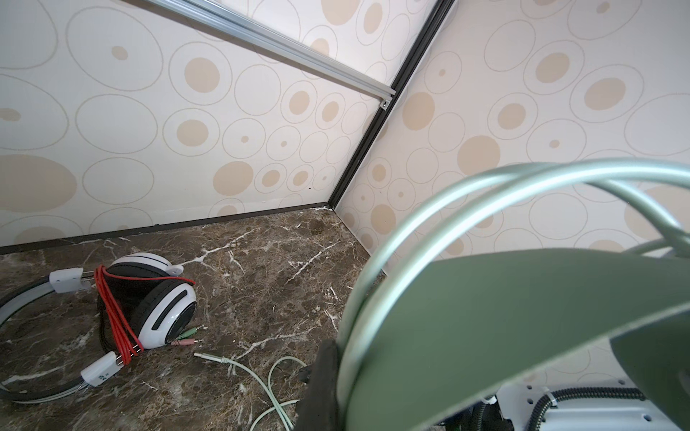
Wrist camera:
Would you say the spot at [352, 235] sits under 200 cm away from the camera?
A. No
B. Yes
B
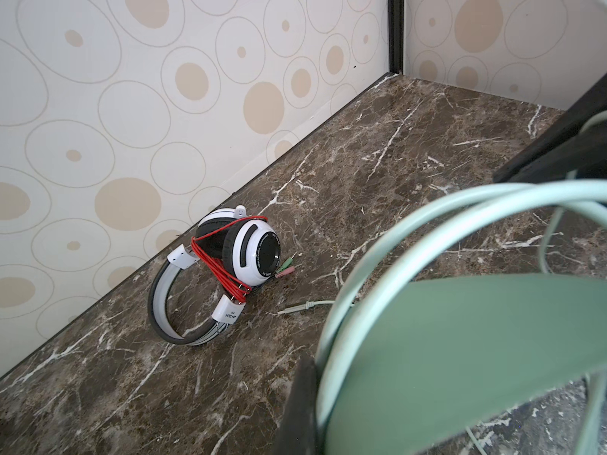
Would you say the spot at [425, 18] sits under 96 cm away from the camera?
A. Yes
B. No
A
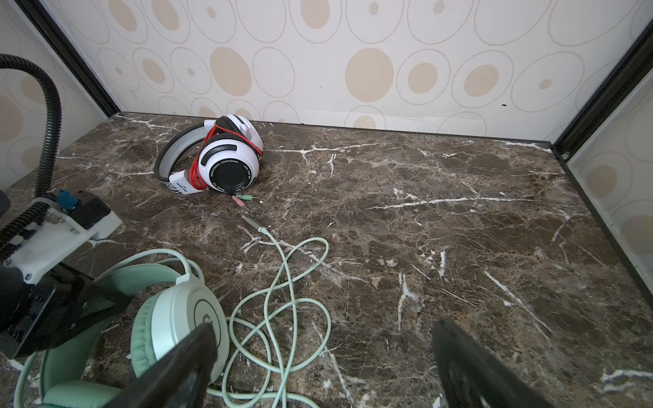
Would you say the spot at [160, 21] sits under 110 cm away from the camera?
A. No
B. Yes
B
